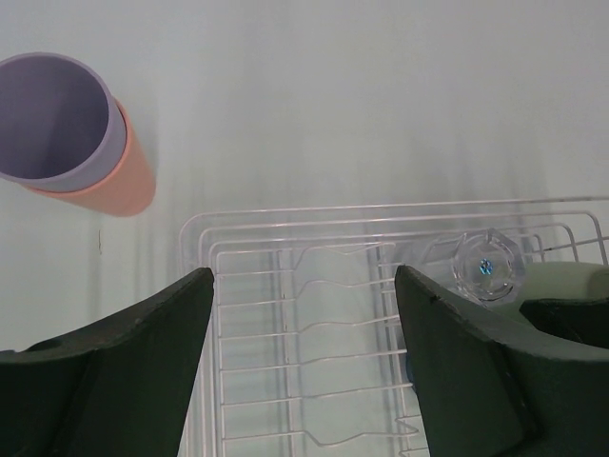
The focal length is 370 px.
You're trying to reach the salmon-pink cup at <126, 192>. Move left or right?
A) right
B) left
B

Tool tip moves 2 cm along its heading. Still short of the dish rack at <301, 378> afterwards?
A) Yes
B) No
A

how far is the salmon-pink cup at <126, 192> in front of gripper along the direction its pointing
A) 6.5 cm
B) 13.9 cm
B

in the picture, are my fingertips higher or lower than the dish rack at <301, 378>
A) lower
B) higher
B

